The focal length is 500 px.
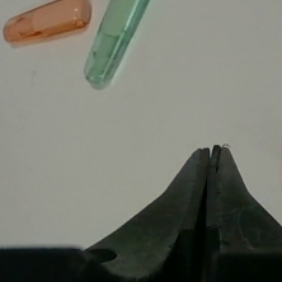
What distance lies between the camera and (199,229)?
9.2 centimetres

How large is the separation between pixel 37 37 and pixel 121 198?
14.9cm

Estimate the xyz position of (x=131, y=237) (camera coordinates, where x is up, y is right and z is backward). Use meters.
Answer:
(-0.016, -0.001, -0.087)

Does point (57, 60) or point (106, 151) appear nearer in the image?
point (106, 151)

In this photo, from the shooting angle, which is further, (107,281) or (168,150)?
(168,150)

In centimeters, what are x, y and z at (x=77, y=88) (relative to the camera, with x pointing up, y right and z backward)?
(3.9, -4.5, -38.0)

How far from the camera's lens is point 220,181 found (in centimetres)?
11.5

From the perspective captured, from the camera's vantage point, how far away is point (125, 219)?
13.40 inches

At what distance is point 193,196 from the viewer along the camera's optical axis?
0.10 metres

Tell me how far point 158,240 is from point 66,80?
31.5cm

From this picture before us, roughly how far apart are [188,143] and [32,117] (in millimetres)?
143

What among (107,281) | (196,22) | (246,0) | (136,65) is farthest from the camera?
(136,65)

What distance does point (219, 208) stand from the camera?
98 mm

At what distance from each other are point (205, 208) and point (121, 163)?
249 millimetres

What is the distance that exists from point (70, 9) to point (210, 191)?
0.30 meters

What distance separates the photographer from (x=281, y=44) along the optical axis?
0.941ft

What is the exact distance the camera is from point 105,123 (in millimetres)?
360

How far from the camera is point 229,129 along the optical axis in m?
0.30

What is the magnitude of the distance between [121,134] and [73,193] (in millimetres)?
57

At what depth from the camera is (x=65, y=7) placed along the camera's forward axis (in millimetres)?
382

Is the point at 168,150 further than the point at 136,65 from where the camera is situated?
No

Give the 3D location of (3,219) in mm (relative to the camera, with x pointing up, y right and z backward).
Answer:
(-58, -102, -409)

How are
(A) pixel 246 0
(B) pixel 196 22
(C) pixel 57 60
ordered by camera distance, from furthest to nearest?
(C) pixel 57 60
(B) pixel 196 22
(A) pixel 246 0
